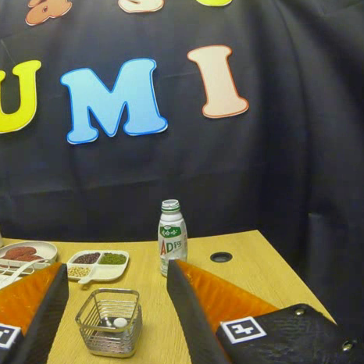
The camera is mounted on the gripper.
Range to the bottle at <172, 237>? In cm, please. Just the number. 50.8
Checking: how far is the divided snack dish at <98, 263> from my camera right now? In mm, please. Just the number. 582
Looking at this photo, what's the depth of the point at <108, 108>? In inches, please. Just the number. 31.1
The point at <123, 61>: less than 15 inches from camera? Nope.
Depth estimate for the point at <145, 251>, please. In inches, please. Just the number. 27.3
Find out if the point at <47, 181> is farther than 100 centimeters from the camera Nope.
